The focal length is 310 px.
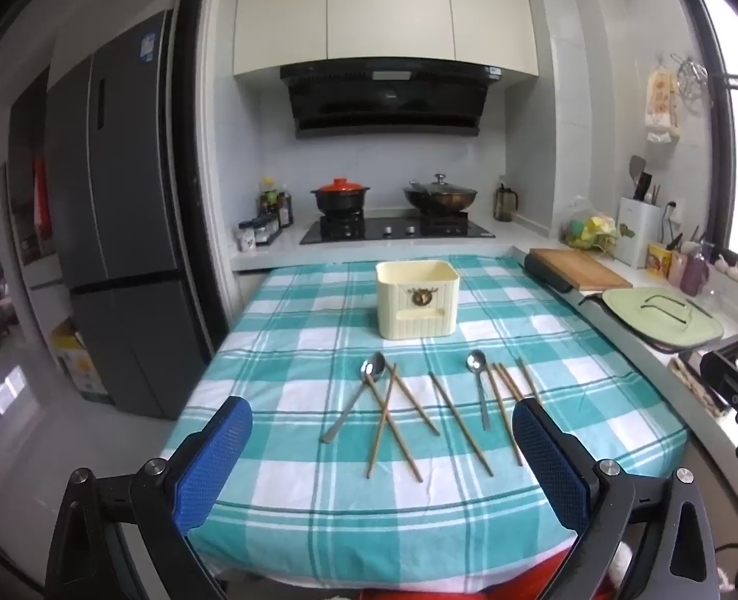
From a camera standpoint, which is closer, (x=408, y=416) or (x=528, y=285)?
(x=408, y=416)

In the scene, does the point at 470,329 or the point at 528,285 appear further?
the point at 528,285

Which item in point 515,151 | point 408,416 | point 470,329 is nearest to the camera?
point 408,416

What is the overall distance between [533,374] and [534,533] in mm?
301

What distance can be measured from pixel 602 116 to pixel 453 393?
121.4 cm

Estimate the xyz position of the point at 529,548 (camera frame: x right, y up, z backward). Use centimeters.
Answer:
(17.2, -26.8, -22.5)

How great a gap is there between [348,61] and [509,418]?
1.226 metres

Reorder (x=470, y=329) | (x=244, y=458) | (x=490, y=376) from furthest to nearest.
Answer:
(x=470, y=329) > (x=490, y=376) > (x=244, y=458)

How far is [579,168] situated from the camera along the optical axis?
974mm

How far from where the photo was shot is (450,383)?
49.2cm

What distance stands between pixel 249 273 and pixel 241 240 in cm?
13.0

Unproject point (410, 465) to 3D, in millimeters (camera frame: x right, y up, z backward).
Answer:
(51, -206, -349)

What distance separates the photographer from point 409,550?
0.248 m

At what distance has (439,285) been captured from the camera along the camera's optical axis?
0.575 metres

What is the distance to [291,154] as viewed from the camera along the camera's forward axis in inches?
55.03

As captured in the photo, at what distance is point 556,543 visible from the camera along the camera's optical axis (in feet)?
0.716

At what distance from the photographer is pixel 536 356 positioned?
536 mm

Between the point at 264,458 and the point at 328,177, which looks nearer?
the point at 264,458

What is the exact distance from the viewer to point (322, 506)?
0.982 ft

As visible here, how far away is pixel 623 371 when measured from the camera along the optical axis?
448 mm

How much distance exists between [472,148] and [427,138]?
0.241 metres

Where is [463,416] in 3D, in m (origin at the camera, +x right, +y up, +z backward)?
(0.138, -0.171, -0.422)

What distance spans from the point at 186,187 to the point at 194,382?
0.810m
